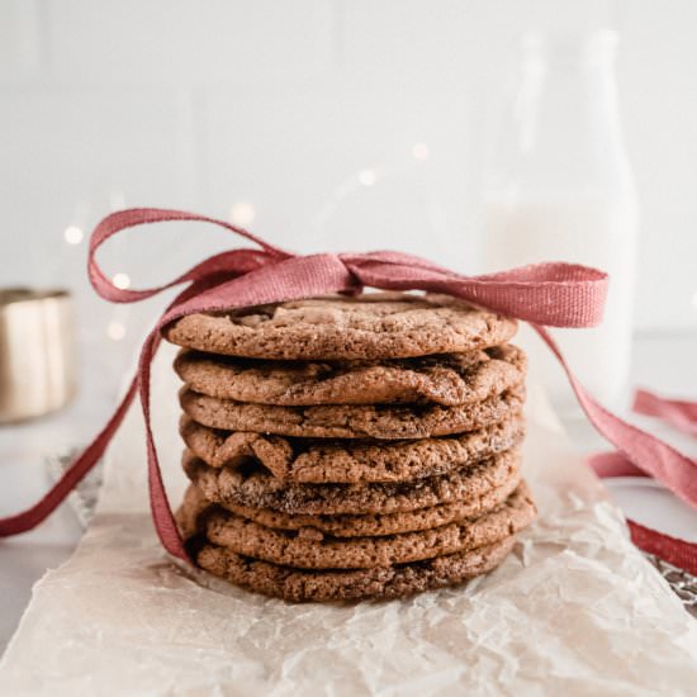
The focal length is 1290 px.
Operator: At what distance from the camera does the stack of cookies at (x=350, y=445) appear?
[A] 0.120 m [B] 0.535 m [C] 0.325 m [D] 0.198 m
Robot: C
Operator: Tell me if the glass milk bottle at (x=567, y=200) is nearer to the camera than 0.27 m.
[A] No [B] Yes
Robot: A
